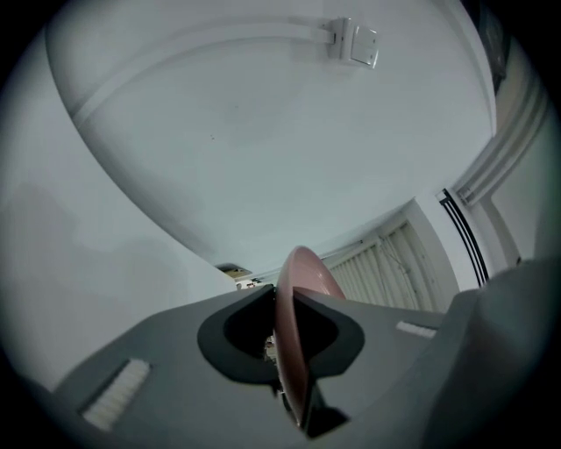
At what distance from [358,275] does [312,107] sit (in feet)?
9.744

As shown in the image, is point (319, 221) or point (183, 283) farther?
point (319, 221)

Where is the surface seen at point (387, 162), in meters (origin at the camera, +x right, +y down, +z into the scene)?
(0.453, -0.244, 0.421)

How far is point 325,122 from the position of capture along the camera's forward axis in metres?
0.254

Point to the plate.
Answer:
(287, 302)

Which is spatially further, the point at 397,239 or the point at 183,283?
the point at 397,239

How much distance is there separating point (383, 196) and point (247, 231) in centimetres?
83.0

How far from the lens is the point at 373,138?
0.311 metres

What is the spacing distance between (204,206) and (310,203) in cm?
39.9

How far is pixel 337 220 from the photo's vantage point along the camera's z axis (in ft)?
2.585

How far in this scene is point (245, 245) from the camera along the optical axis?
73.4cm

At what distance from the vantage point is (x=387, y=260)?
1.575 meters

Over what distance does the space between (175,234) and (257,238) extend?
39.3cm

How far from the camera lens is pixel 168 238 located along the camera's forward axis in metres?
0.303

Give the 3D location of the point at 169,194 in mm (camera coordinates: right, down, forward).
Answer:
(-293, -77, 303)

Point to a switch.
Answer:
(354, 45)

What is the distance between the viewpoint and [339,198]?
0.571 m

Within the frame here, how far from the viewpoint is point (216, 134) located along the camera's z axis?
0.729 ft
